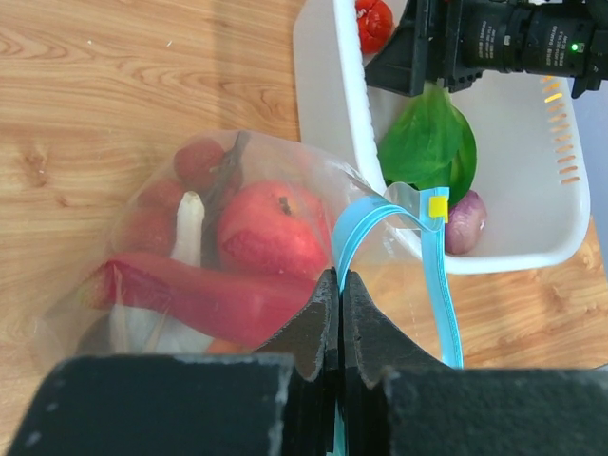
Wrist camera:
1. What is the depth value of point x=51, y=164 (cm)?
33.0
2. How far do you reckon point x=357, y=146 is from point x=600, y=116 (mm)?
685
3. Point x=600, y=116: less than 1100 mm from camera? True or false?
True.
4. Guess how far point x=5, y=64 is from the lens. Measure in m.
0.331
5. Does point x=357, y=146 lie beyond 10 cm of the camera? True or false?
True.
